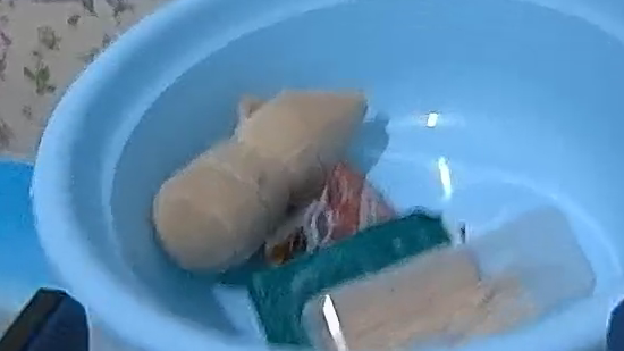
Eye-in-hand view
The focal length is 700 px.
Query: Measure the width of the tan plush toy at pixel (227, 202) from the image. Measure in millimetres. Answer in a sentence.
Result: To grasp the tan plush toy at pixel (227, 202), the gripper must open about 40 mm.
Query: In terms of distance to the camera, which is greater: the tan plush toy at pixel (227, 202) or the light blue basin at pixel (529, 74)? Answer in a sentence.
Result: Comparing how far the tan plush toy at pixel (227, 202) and the light blue basin at pixel (529, 74) are from the camera, the farther is the light blue basin.
